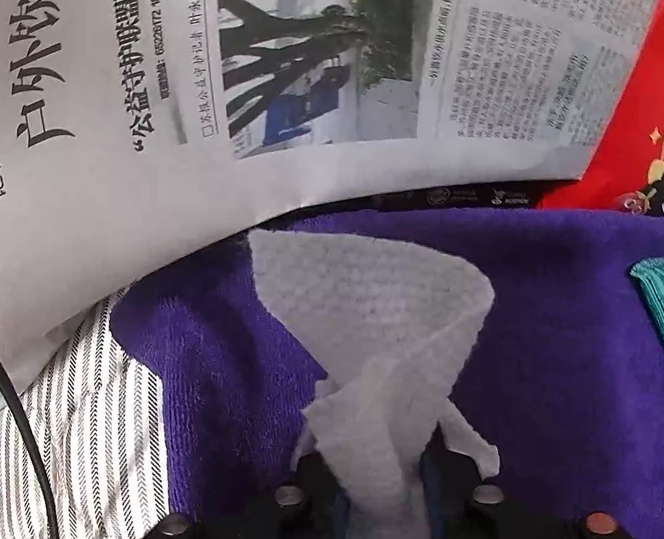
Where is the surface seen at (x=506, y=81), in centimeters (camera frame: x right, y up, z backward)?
(5.6, 6.8, -10.7)

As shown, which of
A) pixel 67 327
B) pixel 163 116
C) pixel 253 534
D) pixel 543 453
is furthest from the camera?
pixel 67 327

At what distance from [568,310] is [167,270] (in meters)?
0.168

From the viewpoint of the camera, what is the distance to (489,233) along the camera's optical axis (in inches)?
5.49

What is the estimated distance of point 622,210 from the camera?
0.161m

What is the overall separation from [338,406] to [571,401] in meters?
0.106

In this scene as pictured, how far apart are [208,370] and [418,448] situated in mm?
65

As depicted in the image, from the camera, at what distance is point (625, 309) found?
0.478 feet

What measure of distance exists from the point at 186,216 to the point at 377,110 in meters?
0.066

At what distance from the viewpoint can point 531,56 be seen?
100mm

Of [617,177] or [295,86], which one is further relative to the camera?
[617,177]

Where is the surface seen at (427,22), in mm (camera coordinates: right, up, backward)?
(25, 75, -91)

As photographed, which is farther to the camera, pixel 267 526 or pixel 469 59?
pixel 469 59

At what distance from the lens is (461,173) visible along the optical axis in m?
0.133

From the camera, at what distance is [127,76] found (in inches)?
3.14

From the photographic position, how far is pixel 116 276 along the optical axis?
3.54 inches

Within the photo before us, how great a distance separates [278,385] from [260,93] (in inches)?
3.75

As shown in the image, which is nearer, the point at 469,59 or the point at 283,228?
the point at 469,59

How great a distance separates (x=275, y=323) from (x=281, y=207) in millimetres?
41

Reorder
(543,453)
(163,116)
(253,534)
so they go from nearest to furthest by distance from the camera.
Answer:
(253,534) < (163,116) < (543,453)

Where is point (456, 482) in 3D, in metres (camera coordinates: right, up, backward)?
(0.028, -0.050, -0.074)

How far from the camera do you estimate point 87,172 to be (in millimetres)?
80

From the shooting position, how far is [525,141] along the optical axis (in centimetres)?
12.7
